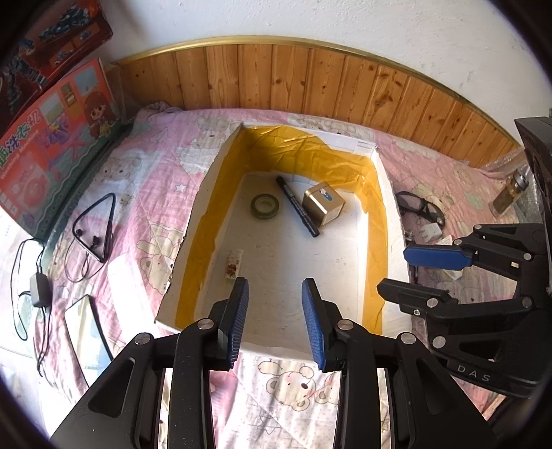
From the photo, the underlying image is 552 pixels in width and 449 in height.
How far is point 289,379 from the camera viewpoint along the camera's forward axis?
22.0cm

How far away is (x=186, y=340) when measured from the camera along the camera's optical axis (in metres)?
0.07

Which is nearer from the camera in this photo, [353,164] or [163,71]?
[353,164]

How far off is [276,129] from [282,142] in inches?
1.01

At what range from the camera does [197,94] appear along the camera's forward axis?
0.51 m

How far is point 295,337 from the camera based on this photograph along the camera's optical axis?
251 mm

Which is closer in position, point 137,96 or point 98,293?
point 98,293

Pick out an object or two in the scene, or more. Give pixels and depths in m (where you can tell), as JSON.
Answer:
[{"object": "black marker", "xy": [297, 206], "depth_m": 0.347}, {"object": "small bottle", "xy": [510, 193]}, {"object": "tape roll", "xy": [264, 206], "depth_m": 0.354}, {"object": "white foam box", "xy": [200, 207], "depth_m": 0.230}, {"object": "phone", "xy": [86, 327]}, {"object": "small floral lighter", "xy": [234, 264], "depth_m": 0.291}]

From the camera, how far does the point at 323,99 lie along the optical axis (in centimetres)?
49.7

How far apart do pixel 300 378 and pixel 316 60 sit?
2.102 ft

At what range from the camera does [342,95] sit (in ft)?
1.56

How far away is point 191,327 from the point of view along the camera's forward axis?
7.5 centimetres

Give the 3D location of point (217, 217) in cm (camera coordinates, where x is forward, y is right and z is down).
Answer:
(29.1, -7.7, -1.5)

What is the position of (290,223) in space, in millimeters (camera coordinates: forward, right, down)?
(346, 28, -9)

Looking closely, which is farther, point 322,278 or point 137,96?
point 137,96

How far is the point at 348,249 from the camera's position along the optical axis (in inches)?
12.76

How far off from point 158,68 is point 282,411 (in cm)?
81.2

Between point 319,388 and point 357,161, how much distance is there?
34.4cm
